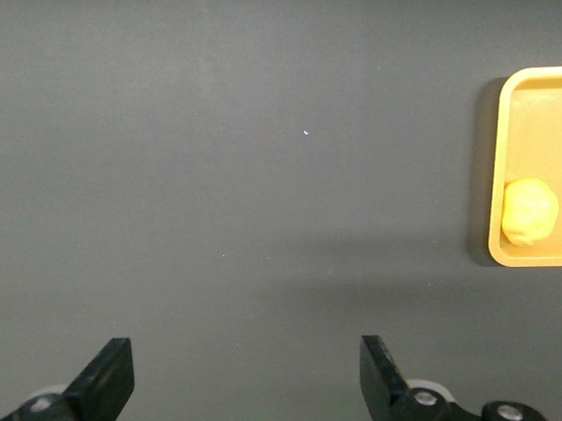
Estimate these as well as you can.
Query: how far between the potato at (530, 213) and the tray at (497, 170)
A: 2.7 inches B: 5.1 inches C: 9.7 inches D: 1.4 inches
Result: A
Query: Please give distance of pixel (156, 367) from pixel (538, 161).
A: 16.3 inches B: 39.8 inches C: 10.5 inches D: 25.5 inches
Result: D
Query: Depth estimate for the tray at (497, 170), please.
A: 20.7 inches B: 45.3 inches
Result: A
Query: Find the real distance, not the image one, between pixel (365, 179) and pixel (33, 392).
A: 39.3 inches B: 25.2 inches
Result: B
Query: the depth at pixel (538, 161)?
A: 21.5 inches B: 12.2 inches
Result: A
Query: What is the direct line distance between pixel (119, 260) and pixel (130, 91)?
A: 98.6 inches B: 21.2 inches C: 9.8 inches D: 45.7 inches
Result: C
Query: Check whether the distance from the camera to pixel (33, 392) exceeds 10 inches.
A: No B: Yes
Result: B
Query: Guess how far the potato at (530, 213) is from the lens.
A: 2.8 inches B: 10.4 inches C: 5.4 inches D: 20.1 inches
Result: D
